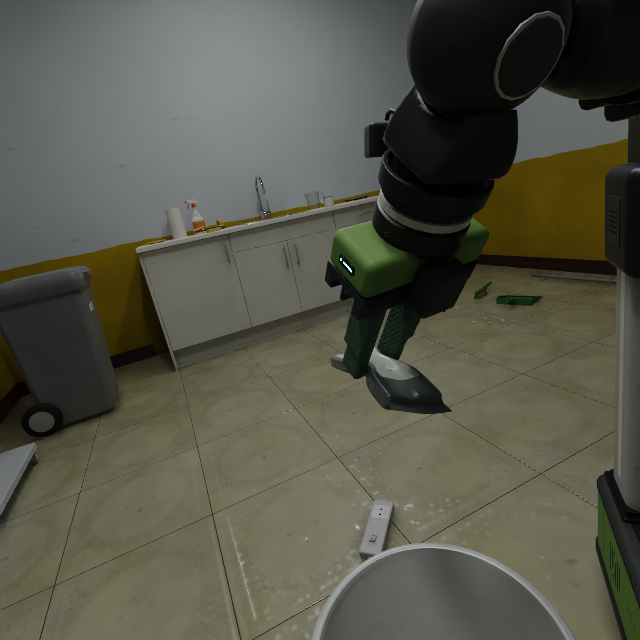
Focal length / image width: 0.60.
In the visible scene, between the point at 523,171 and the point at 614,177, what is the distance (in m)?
3.281

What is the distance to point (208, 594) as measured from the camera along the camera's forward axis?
110.0 centimetres

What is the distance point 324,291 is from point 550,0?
3.094m

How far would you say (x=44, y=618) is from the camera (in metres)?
1.132

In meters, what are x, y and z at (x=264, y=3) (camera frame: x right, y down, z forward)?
(-0.449, -2.562, 3.201)

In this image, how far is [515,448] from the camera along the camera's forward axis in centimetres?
141.2

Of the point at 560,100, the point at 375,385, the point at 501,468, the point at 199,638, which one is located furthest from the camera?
the point at 560,100

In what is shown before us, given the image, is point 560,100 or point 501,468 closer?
point 501,468

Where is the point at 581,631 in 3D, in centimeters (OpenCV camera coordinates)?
(55.5, 66.1, 83.9)

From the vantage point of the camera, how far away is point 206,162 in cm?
325.7

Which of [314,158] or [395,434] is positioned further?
[314,158]

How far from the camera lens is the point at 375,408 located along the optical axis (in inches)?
73.22

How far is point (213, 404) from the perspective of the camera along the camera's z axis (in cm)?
225.0

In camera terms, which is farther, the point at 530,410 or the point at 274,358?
the point at 274,358

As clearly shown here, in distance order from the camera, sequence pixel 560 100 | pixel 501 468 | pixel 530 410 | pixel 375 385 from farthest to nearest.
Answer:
pixel 560 100
pixel 530 410
pixel 501 468
pixel 375 385

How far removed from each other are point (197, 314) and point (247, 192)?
122.2cm

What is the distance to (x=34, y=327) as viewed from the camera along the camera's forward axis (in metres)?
2.165

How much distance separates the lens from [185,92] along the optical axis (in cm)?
310.3

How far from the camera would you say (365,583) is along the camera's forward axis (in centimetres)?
66.5

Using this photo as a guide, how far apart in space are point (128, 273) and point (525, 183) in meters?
3.450

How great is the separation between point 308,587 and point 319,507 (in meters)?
0.284

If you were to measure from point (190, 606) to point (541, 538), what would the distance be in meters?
0.966

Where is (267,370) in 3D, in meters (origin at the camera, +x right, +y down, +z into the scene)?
(-0.342, 0.329, 2.573)
